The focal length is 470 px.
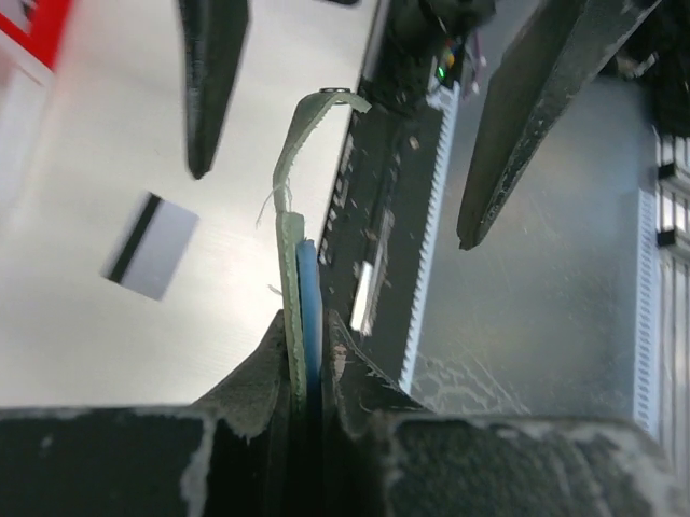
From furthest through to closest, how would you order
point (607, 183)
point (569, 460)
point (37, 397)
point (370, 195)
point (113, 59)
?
point (607, 183), point (370, 195), point (113, 59), point (37, 397), point (569, 460)

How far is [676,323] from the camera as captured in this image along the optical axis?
69.5 cm

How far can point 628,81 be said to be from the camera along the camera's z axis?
2.514ft

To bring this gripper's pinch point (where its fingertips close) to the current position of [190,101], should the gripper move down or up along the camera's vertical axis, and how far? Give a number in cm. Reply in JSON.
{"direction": "up", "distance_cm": 6.5}

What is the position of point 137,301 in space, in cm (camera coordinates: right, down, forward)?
(-17.5, 3.6, 38.0)

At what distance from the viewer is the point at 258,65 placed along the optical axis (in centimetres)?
47.7

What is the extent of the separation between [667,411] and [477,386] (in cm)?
32.3

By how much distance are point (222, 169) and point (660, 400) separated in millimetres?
637

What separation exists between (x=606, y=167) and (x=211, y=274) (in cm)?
59.2

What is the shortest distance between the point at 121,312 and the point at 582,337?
1.769ft

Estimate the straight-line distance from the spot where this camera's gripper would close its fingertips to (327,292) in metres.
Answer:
0.312

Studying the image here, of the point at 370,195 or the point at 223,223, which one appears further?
the point at 370,195

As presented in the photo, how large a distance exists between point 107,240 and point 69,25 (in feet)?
0.661

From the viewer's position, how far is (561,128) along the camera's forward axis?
671mm

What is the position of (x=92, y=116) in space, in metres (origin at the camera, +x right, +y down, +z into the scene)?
(-0.223, -0.125, 0.394)

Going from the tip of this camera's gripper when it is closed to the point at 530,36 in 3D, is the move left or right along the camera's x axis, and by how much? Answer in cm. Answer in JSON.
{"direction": "right", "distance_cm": 6.5}

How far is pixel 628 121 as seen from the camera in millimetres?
745

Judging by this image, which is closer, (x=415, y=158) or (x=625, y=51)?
(x=415, y=158)

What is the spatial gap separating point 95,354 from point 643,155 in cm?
79.8

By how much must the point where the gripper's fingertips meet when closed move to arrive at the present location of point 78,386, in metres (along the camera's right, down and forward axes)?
(-0.197, 0.081, 0.200)

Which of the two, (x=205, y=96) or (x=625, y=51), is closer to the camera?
(x=205, y=96)

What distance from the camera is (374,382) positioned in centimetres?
8.9

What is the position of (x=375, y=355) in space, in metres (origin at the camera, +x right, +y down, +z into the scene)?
(0.030, 0.097, 0.467)

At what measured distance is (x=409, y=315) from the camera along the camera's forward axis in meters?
0.494

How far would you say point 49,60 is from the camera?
35.4 centimetres

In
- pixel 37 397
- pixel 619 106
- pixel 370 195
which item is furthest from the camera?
pixel 619 106

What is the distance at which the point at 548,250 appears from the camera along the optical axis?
609mm
